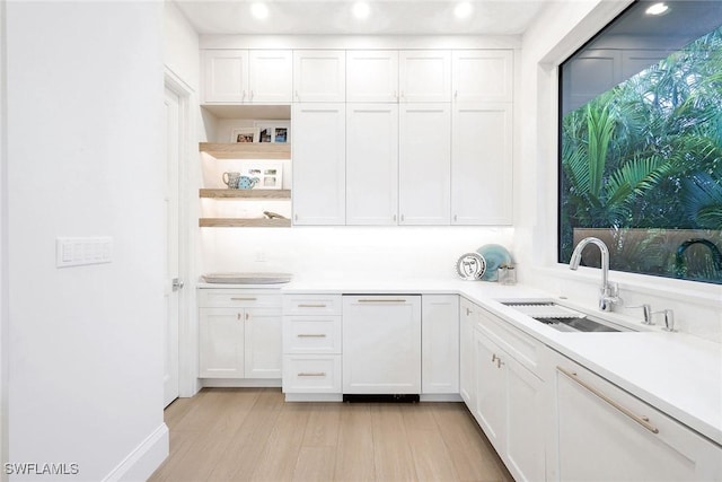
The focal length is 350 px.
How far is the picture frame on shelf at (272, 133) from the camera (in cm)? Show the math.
Opposite edges: (254, 126), (290, 126)
Actual span ~ 33.6 cm
Apparent span = 290 - 254 = 36 px
Distance = focal length * actual span / apparent span = 350 * 33.6 / 36 = 326.7 cm
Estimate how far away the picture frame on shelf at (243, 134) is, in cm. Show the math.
Opposite edges: (231, 135), (259, 135)
Actual span ~ 26.2 cm
Apparent span = 259 - 231 = 28 px
Distance = focal length * actual span / apparent span = 350 * 26.2 / 28 = 327.5 cm
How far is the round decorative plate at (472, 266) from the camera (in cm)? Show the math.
Opposite edges: (455, 266), (486, 266)
Actual span ~ 27.9 cm
Apparent span = 486 - 455 = 31 px
Distance = focal length * actual span / apparent span = 350 * 27.9 / 31 = 315.0 cm
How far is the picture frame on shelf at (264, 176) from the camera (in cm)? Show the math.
Opposite edges: (240, 174), (283, 174)
Actual span ~ 39.7 cm
Apparent span = 283 - 240 = 43 px
Distance = focal length * actual span / apparent span = 350 * 39.7 / 43 = 323.1 cm
